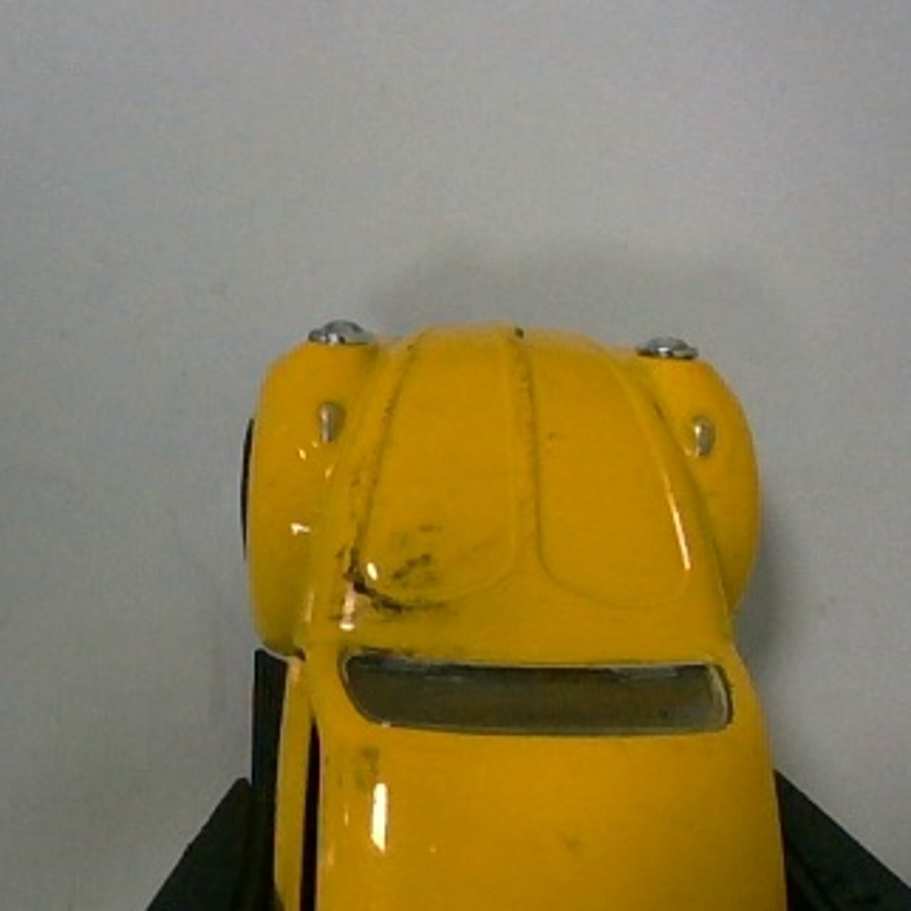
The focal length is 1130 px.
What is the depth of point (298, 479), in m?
0.098
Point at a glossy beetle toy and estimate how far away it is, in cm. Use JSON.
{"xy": [527, 703], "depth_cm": 8.3}
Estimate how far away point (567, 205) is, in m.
0.144
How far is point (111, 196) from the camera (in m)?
0.139
